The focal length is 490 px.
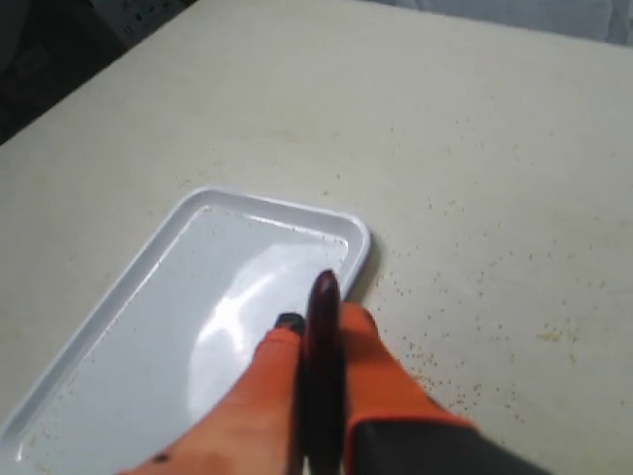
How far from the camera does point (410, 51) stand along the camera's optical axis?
488 mm

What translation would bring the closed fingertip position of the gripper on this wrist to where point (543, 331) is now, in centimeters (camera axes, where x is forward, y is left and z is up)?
(15.0, -12.4, -2.9)

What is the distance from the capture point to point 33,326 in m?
0.416

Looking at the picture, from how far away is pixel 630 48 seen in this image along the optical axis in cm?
39.2

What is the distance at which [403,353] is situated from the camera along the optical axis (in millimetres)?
287

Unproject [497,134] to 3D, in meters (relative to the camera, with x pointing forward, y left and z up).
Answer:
(0.377, -0.141, 0.063)

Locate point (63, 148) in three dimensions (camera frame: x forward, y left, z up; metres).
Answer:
(0.605, 0.309, 0.083)

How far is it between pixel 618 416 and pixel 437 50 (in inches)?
13.85

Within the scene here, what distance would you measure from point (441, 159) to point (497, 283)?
11.9 cm

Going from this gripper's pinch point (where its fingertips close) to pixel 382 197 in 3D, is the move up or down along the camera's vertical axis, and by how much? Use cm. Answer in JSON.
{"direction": "up", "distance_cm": 4.8}

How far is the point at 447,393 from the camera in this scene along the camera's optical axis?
26.5 cm

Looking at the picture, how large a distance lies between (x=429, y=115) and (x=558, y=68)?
0.109 meters

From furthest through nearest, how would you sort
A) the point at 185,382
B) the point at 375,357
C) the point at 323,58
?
the point at 323,58, the point at 185,382, the point at 375,357

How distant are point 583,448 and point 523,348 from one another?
2.12 inches

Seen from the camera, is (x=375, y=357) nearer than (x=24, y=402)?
Yes

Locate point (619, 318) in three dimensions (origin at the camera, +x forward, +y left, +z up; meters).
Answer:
(0.262, -0.162, -0.054)

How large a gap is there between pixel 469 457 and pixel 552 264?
26.5cm

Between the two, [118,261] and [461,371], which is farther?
[118,261]

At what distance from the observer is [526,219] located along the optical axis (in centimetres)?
32.0

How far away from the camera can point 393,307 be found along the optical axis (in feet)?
1.013

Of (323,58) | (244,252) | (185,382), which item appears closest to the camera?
(185,382)

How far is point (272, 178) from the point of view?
432 millimetres

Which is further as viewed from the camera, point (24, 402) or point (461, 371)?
point (24, 402)

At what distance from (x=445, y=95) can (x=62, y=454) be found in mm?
397

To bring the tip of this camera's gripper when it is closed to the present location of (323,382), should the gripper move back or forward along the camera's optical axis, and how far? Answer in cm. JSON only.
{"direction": "back", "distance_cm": 3.3}

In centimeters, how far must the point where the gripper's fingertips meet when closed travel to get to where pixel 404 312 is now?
19.4

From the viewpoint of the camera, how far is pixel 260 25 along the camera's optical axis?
2.099ft
